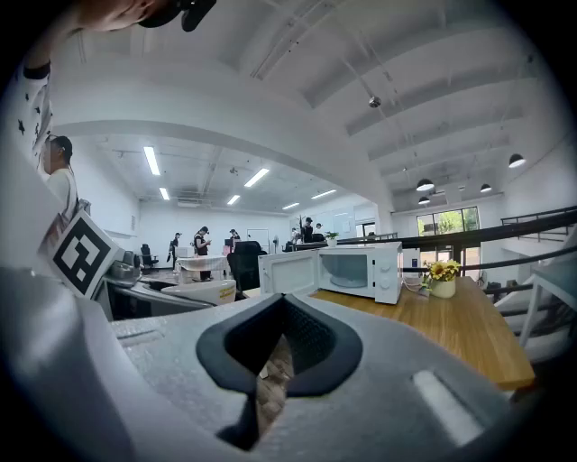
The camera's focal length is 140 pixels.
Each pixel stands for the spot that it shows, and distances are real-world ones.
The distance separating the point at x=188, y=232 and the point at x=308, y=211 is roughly 17.0 feet.
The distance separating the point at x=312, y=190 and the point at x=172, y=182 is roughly 17.4 feet.
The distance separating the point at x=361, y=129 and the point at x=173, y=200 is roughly 23.0 feet.
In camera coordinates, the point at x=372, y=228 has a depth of 15.5 feet.
